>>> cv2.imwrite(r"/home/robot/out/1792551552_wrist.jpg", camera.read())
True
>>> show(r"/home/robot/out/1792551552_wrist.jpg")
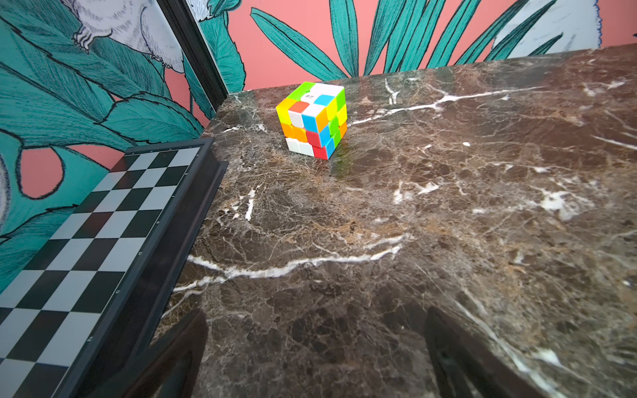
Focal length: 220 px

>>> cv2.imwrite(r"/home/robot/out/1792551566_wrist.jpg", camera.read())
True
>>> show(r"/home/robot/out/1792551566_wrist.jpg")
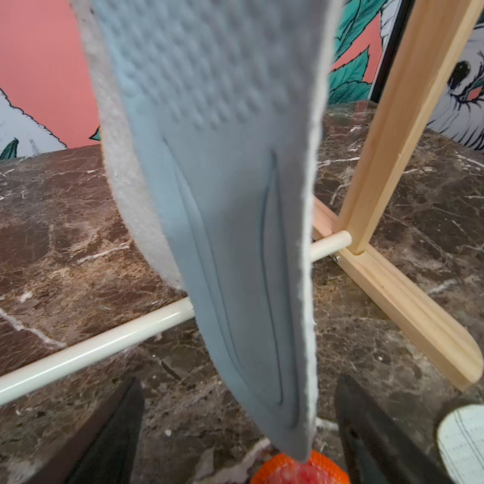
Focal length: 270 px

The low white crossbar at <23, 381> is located 123 mm from the end effector's fingertips.
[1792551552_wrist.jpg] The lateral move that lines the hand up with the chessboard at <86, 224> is 213 mm to the left.
